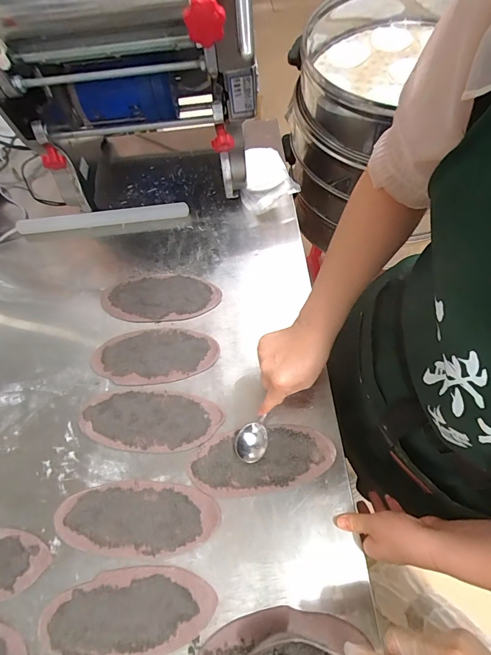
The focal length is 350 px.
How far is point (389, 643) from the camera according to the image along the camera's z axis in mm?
310

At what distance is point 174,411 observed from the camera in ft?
1.667

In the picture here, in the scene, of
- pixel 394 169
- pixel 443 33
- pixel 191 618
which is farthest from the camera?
pixel 191 618

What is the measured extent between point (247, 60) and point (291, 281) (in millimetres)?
323

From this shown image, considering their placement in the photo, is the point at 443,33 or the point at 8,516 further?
the point at 8,516

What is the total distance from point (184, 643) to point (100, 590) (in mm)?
115

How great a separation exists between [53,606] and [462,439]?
48.4 cm

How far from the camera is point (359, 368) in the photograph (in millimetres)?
492

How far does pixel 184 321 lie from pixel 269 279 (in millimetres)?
166

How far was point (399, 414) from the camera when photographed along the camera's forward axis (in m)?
0.395

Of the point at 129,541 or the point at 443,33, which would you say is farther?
the point at 129,541

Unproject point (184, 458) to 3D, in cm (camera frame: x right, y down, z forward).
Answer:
(-8.3, 17.9, 48.1)

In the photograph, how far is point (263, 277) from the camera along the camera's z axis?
0.623 metres

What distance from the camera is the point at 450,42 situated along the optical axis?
230mm

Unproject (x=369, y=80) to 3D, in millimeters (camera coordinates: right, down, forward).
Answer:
(279, -559, 795)

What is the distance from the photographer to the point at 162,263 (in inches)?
24.80

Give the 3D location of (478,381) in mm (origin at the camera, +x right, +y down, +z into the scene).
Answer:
(154, 36, 233)

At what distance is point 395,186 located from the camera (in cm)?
34.8

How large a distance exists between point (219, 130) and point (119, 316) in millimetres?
334

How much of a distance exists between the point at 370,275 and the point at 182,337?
0.301 metres

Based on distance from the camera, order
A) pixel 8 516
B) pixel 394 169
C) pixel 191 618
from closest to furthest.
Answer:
pixel 394 169
pixel 191 618
pixel 8 516

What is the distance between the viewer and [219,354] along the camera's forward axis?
0.549 metres
